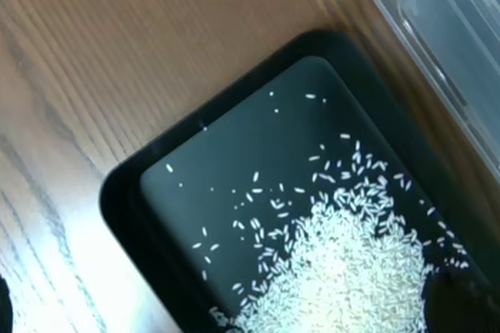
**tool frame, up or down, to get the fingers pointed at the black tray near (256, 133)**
down

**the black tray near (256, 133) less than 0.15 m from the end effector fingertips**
no

